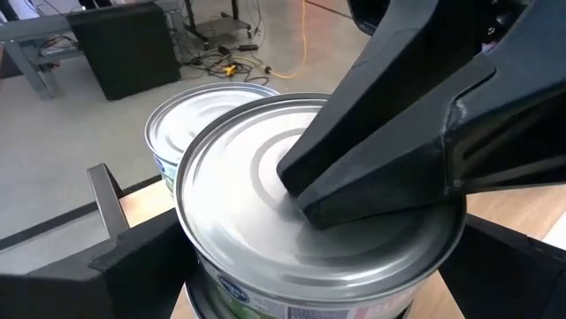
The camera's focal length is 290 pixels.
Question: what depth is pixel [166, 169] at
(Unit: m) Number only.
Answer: 0.15

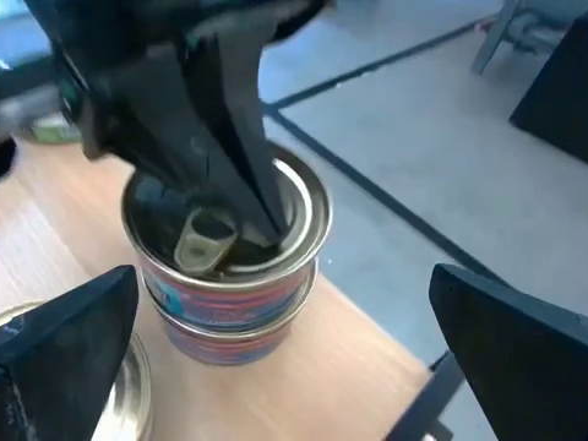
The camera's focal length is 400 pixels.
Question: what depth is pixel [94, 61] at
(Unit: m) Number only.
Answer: 0.11

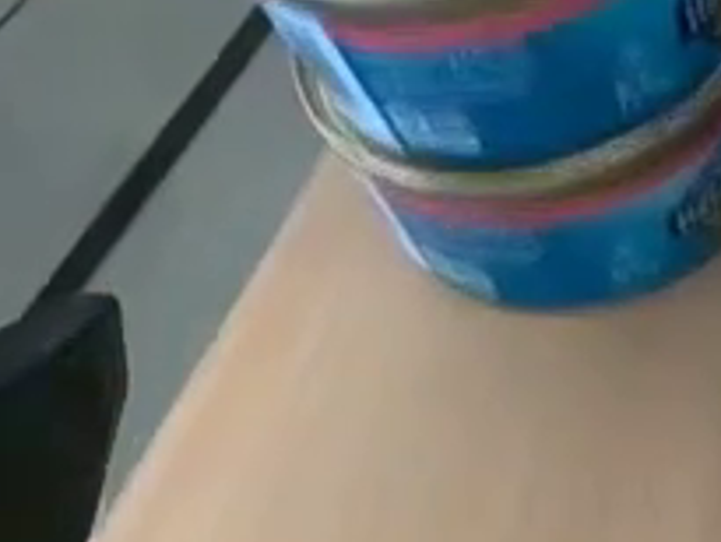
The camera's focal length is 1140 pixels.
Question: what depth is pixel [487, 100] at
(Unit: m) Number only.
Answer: 0.16

